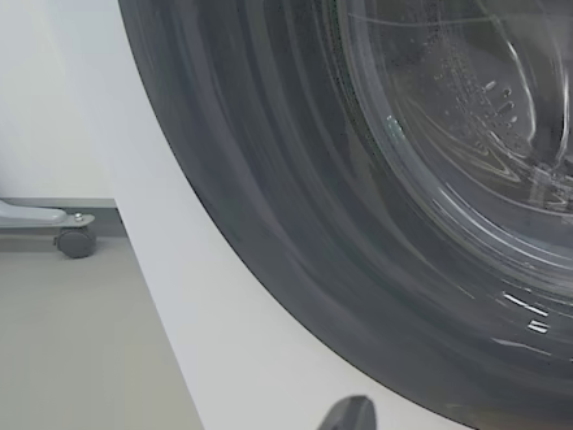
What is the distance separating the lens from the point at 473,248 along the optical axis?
39.8 centimetres

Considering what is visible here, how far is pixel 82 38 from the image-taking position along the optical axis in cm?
42.2

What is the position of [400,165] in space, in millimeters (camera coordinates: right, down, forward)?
(68, -31, 397)

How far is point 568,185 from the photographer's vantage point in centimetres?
38.4

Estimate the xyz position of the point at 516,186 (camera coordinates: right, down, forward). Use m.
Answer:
(0.142, -0.022, 0.392)

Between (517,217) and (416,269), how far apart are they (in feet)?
0.24

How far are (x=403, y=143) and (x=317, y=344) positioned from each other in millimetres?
166

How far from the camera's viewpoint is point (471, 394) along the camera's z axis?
39.9 cm

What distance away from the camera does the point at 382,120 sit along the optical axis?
391 millimetres

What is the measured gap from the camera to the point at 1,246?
1254mm

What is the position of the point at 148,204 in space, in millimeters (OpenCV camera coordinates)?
(-84, -4, 462)

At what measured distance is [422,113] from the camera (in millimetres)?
392

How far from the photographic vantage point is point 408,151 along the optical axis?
0.39 meters

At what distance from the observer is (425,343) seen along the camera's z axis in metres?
0.41
